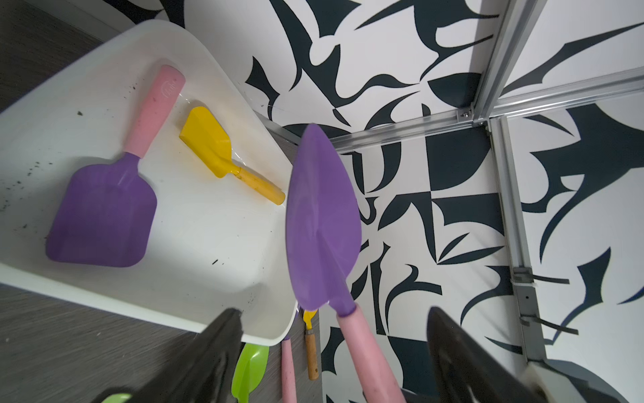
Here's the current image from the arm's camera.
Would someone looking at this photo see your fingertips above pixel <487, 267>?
No.
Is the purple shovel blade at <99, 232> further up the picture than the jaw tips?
Yes.
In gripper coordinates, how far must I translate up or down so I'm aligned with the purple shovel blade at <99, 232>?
30mm down.
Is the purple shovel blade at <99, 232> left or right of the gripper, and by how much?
202mm to the left.
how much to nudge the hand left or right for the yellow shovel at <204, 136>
161mm to the left.
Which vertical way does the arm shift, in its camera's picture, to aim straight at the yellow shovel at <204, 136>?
Up.
